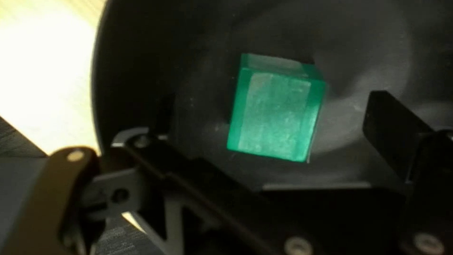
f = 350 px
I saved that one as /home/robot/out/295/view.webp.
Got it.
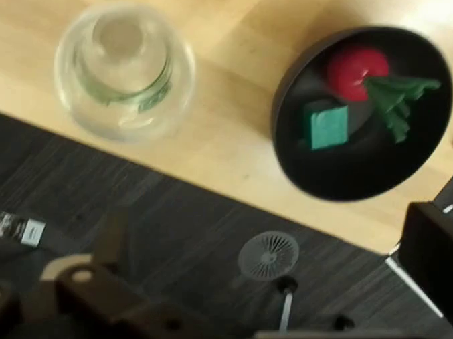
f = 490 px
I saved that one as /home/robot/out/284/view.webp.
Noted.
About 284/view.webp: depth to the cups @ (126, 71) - 44.9 cm
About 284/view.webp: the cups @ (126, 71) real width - 12.4 cm
